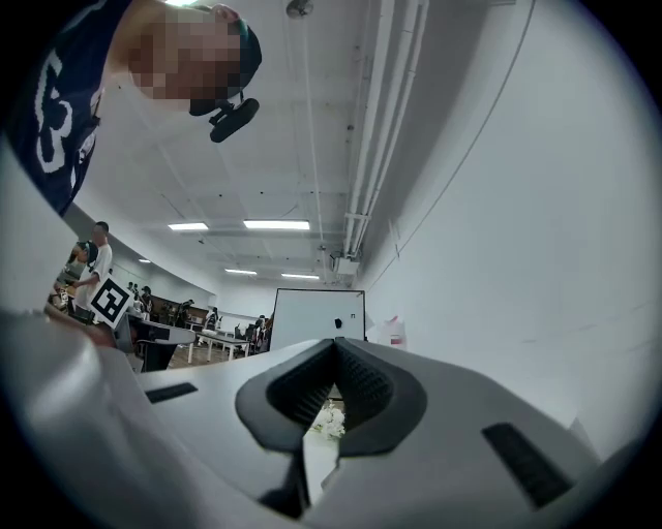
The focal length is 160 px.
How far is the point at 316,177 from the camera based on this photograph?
6.285ft

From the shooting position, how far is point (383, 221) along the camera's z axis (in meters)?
2.625

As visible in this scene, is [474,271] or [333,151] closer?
[474,271]

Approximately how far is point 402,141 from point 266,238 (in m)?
3.716

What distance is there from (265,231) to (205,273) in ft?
10.639

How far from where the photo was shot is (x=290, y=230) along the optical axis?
3835 millimetres

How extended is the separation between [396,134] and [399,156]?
0.865m

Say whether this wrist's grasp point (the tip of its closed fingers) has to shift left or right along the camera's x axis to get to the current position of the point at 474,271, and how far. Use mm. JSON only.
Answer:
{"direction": "right", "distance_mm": 816}

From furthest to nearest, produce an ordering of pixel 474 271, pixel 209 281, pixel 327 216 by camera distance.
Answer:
pixel 209 281
pixel 327 216
pixel 474 271

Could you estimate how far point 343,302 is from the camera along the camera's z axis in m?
1.927

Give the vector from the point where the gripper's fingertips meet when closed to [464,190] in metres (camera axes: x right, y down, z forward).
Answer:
(0.850, -0.519, 0.688)

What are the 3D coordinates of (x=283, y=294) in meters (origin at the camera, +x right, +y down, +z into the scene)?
(-0.686, 0.443, 2.040)

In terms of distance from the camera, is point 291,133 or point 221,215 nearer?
point 291,133

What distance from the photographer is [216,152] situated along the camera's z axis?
2.073m

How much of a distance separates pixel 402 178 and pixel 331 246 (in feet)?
8.609

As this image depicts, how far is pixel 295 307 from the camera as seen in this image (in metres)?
1.953

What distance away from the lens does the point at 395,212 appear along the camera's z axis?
2.065 meters

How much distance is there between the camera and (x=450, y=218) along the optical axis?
961mm

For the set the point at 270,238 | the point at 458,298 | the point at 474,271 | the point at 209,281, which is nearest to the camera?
the point at 474,271

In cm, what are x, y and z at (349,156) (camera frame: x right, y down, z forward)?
(23.3, -173.1, 228.1)

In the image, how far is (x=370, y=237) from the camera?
346.4 centimetres

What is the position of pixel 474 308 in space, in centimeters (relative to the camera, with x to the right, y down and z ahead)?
(79.5, 26.4, 70.3)

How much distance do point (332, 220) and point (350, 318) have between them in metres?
2.399

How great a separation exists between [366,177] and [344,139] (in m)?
0.977

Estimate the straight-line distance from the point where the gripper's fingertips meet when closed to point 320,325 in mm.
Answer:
1876

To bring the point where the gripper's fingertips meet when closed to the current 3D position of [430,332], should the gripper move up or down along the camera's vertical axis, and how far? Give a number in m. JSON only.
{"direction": "down", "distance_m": 0.513}

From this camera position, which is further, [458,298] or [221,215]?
[221,215]
